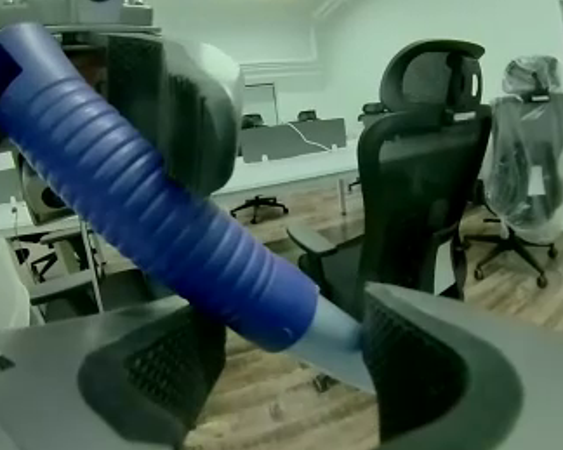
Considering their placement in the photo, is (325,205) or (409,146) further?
(325,205)

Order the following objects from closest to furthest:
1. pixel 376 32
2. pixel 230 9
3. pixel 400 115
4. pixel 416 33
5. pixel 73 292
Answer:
pixel 400 115 → pixel 73 292 → pixel 416 33 → pixel 376 32 → pixel 230 9

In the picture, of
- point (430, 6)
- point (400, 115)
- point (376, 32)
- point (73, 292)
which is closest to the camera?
point (400, 115)

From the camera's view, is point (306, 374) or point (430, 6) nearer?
point (306, 374)

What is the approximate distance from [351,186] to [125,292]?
3462 millimetres

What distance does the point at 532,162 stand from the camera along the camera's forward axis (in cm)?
115.8

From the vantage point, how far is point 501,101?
1.080 m

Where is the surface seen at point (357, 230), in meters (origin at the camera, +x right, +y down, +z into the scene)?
(0.796, 0.071, 2.754)

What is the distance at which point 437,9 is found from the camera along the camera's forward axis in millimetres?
2076

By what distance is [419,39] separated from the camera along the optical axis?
2.497 m

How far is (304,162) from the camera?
186.7 cm

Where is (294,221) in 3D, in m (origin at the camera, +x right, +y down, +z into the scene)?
(0.157, -0.038, 3.214)

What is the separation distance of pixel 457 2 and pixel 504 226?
2.446 metres

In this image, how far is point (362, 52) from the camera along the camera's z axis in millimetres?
3562

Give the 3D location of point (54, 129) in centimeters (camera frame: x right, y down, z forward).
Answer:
(-6.8, -2.4, 6.1)

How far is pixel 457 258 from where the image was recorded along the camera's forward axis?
0.876m

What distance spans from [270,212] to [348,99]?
2.653m

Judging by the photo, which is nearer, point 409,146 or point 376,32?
point 409,146

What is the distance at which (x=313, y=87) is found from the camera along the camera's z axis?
5109mm

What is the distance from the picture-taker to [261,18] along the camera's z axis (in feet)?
13.420

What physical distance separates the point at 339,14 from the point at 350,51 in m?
0.765

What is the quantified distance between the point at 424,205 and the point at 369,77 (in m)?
3.775

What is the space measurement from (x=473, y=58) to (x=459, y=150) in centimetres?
29.7
